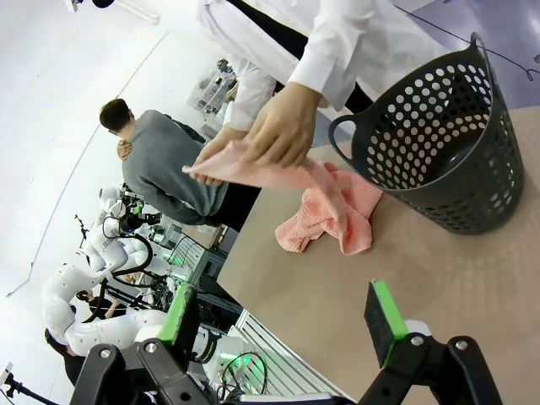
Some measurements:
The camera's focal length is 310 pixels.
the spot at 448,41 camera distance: 2.01 m
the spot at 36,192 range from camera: 3.19 m
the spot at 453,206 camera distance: 0.34 m
